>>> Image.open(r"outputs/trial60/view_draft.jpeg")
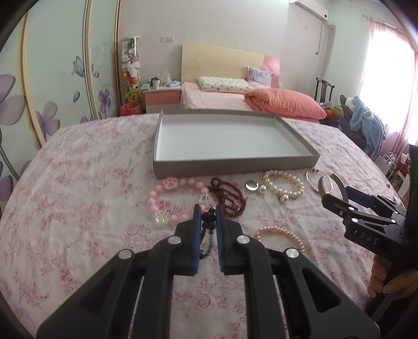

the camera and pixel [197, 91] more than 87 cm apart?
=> Yep.
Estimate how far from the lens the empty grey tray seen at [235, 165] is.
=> The depth is 24.9 cm.
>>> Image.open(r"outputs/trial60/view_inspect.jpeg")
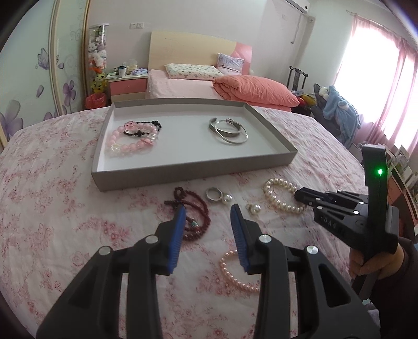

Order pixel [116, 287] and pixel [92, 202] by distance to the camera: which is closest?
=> It's pixel [116, 287].
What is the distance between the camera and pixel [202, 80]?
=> 160.9 cm.
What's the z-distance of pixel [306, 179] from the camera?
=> Maybe 26.8 cm.
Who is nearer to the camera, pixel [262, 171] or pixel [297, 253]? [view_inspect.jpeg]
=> Pixel [297, 253], I think.
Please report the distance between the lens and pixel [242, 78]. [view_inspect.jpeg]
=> Somewhere near 119.3 cm.
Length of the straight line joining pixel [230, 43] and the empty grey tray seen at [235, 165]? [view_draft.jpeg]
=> 229.0 cm or so.
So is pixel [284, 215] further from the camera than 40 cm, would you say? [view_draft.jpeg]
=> Nope.
